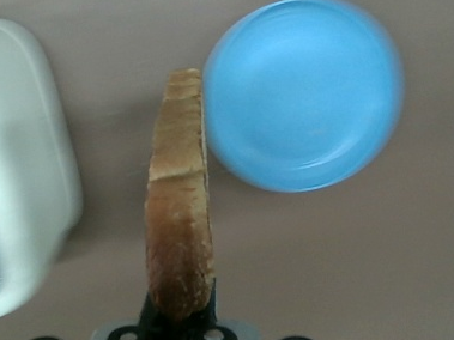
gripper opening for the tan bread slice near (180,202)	0.7 inches.
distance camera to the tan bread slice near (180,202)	5.0 inches.
